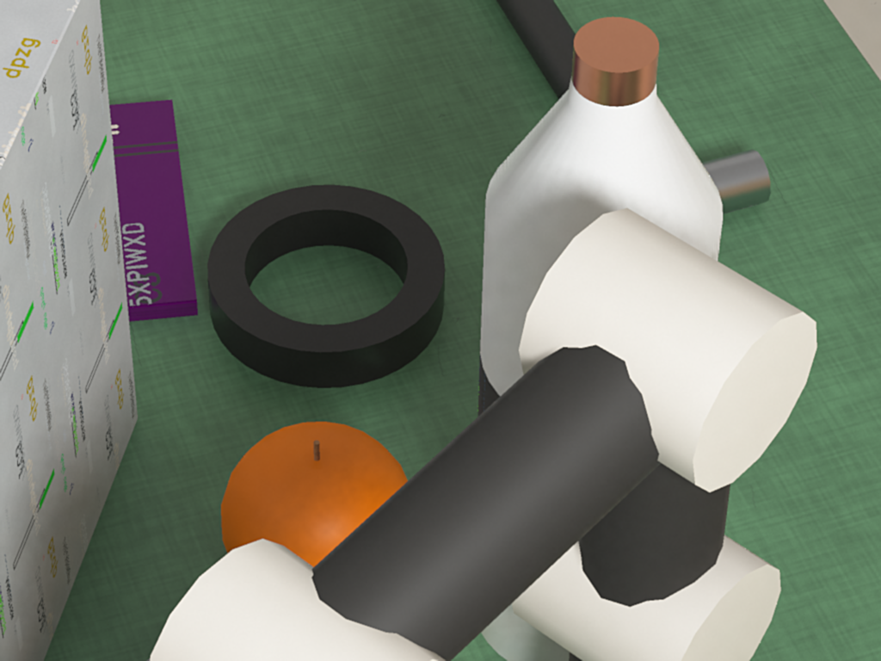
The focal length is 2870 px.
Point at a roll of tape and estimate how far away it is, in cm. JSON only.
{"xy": [326, 344], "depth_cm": 130.1}
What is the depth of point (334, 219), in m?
1.367
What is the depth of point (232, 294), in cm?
132.2
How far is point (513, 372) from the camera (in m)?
1.085
